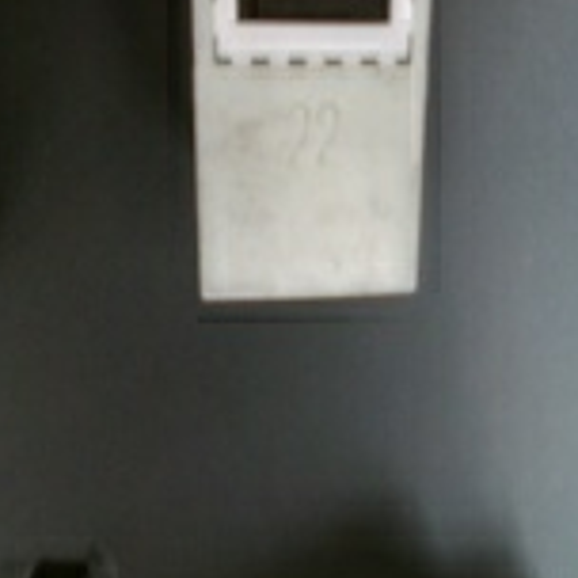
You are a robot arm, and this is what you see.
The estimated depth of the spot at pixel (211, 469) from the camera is 124 millimeters.
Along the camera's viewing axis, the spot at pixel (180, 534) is 127 millimeters out.
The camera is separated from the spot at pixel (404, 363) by 121 millimeters.
